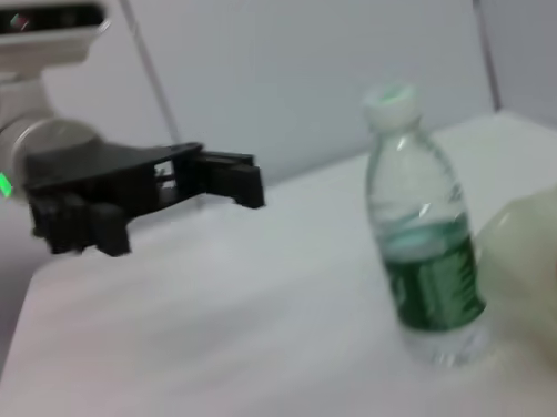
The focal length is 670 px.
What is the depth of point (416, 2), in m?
0.828
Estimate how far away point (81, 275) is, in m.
0.703
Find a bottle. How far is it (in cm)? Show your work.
Position in the image: (418, 220)
Opposite edges: (389, 86), (450, 365)
Apparent size = sqrt((450 - 389)**2 + (365 - 86)**2) = 286 px
True size ~ 18.2 cm
Depth = focal length * true size / apparent size = 670 * 18.2 / 286 = 42.6 cm
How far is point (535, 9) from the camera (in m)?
0.740
